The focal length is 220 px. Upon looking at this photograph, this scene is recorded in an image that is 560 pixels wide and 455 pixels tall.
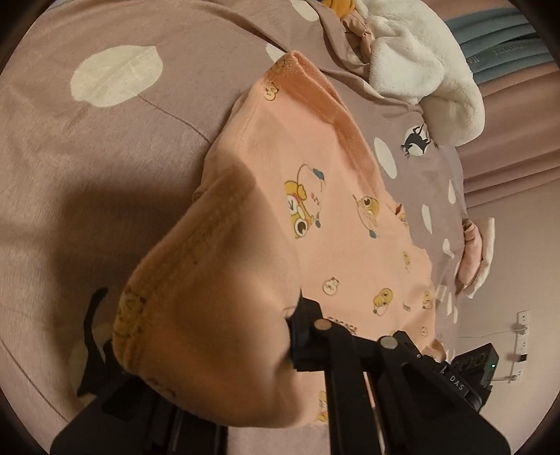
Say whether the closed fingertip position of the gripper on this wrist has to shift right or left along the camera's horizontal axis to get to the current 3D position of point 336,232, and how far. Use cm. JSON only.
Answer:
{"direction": "right", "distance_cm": 3.9}

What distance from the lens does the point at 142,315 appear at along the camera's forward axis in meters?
0.060

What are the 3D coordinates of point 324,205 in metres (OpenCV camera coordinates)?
(0.029, -0.015, 0.137)

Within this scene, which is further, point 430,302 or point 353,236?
point 430,302

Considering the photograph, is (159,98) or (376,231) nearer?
(159,98)

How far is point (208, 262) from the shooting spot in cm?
7.5

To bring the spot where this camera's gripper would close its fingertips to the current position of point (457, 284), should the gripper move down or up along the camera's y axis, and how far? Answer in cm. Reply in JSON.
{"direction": "down", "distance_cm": 17.4}

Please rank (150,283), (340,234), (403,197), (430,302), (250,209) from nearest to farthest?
(150,283)
(250,209)
(340,234)
(430,302)
(403,197)

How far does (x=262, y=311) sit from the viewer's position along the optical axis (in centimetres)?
7.6

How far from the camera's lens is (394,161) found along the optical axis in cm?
31.4

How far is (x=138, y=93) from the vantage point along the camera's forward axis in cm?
8.9

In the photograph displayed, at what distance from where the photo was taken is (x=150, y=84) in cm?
9.4

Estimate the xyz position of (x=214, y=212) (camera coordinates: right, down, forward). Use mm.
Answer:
(-25, -6, 79)

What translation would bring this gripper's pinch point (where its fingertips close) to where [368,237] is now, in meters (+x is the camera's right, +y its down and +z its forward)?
(0.073, -0.028, 0.037)

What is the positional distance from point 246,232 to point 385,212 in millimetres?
165

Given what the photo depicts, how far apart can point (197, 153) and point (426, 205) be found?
46.5 centimetres

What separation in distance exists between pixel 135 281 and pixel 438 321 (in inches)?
21.21

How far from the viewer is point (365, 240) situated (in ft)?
0.536

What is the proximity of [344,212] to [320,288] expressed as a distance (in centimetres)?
5.8

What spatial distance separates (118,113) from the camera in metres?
0.081

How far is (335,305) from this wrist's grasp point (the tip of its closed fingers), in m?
0.042

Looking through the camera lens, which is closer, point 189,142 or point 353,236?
point 189,142

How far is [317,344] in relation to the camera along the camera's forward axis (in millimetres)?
75

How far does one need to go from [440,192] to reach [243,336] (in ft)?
1.819

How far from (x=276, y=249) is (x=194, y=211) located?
3.7 centimetres

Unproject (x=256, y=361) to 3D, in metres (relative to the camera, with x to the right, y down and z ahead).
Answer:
(-0.009, 0.049, 0.067)

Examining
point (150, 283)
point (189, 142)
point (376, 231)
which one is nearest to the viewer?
point (150, 283)
